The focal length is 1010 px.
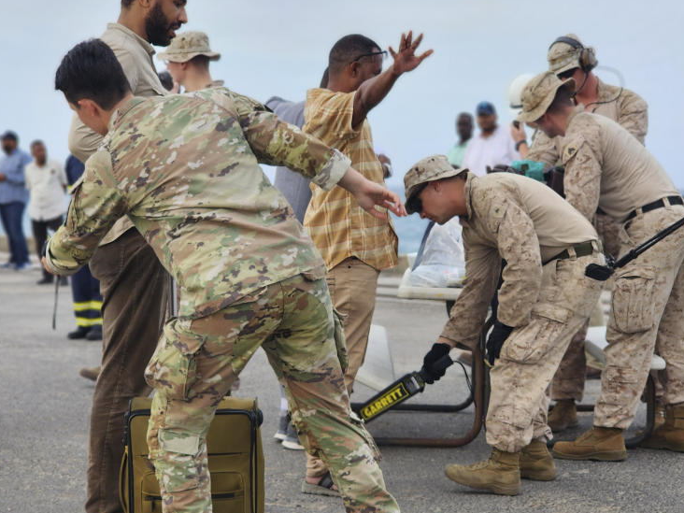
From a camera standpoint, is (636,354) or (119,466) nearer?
(119,466)

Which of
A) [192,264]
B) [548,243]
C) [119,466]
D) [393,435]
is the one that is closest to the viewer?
[192,264]

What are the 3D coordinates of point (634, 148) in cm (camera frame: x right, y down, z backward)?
(152, -56, -523)

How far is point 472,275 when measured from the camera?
4.91 metres

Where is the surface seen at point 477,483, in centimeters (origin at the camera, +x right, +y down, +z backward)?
(62, 104, -460)

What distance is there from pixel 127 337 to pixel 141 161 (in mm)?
970

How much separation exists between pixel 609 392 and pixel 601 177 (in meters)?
1.11

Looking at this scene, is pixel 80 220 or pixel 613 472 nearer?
pixel 80 220

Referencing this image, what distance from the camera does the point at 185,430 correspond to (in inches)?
127

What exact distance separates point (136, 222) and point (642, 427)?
147 inches

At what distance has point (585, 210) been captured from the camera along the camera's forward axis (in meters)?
5.07

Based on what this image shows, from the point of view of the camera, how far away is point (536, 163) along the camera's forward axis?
527 centimetres

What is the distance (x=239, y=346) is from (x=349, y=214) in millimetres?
1746

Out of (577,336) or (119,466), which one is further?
(577,336)

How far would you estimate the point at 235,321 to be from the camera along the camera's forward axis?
313 centimetres

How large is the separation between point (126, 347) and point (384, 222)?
4.97 ft

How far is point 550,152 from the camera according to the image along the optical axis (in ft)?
20.6

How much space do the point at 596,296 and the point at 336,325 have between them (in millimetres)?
1817

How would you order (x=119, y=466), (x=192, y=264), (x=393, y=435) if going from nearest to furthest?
(x=192, y=264), (x=119, y=466), (x=393, y=435)

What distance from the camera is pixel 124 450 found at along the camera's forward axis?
12.1 feet

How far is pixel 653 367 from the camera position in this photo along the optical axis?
529 cm

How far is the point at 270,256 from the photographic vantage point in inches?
124

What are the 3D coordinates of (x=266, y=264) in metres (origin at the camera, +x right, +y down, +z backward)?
(-0.23, 0.03, -3.12)
